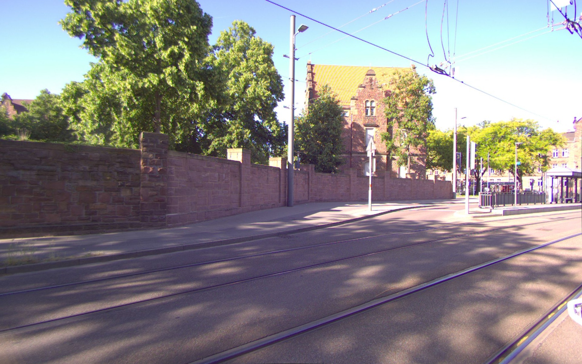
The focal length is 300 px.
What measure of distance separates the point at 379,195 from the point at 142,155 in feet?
72.9

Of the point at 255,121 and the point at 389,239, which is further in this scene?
the point at 255,121

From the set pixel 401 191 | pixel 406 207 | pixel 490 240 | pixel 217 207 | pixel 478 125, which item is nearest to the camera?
pixel 490 240

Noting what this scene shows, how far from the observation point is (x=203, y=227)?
8.85m

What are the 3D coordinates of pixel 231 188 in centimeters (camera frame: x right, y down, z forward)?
(-259, 17, 1241)

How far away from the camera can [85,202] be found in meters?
8.07

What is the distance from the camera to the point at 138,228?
28.4 ft

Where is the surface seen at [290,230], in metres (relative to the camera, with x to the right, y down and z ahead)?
(-0.09, 1.43, 9.55)

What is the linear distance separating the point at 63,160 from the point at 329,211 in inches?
406

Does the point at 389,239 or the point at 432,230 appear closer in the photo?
the point at 389,239

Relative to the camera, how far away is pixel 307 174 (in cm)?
2110

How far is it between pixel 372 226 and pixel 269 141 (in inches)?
1134

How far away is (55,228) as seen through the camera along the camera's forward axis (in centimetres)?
767

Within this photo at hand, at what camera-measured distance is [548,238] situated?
889 cm

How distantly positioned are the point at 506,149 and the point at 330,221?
48513 mm

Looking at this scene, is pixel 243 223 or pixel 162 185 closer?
pixel 162 185

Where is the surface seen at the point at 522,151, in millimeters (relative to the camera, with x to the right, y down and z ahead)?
(35389, -4802, 46013)

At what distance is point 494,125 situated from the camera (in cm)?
4862

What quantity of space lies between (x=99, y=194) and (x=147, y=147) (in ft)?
5.80

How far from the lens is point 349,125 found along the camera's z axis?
44.0m

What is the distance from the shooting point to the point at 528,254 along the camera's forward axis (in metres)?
6.62

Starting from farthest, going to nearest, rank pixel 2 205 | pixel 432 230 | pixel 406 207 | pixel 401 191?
pixel 401 191 → pixel 406 207 → pixel 432 230 → pixel 2 205

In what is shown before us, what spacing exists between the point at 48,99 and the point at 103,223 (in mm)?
71087
